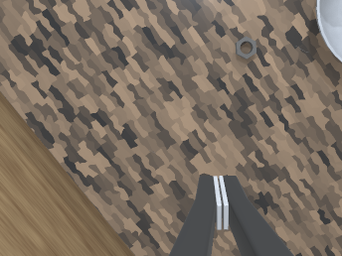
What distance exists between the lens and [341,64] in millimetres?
374

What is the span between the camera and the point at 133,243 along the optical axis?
0.463 m

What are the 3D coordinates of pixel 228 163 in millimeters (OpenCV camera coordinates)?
(83, 50, 421)

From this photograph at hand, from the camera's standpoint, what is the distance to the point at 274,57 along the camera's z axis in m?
0.379

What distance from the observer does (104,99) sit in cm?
41.4

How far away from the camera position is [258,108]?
1.307 feet

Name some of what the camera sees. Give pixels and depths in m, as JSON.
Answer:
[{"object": "nut", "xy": [250, 43], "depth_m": 0.366}]

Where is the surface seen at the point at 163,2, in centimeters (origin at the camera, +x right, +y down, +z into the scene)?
(-1.0, -16.8, 37.5)

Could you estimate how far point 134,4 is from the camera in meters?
0.379

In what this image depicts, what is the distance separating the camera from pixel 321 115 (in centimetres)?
39.3

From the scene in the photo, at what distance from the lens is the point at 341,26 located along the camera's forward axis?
1.174ft
